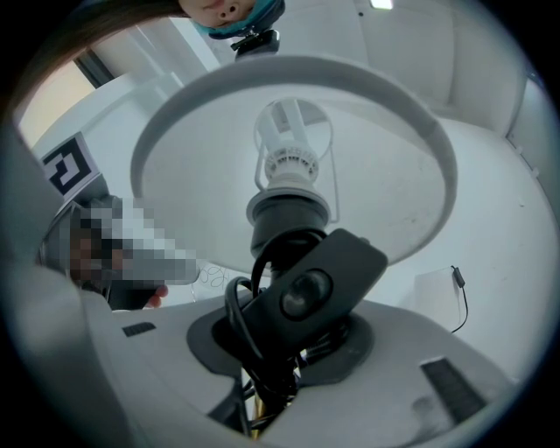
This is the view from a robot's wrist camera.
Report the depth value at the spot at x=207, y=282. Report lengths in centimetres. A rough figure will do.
About 47 cm.
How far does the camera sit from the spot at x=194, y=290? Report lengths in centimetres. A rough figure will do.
About 58 cm.
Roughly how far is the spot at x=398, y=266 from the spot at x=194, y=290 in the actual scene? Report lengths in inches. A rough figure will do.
About 38 in.
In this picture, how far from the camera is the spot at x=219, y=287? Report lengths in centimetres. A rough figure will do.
About 49 cm.
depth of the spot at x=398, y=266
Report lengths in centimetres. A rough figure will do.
About 42 cm.
